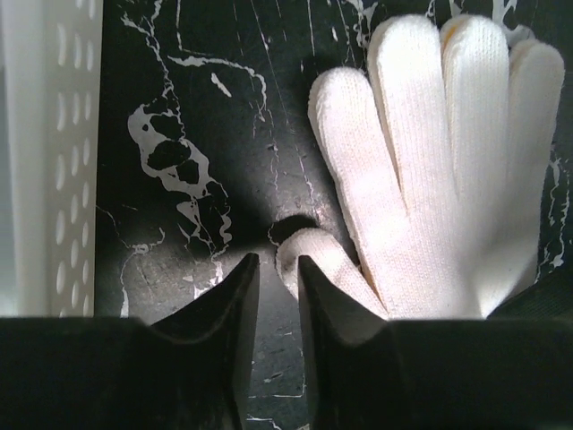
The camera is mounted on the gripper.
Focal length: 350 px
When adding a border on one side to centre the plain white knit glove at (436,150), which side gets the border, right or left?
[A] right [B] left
A
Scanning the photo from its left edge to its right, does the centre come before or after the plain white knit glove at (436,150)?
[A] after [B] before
B
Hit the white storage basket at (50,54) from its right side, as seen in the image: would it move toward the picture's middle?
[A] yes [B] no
B
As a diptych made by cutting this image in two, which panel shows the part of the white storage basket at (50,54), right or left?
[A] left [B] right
A
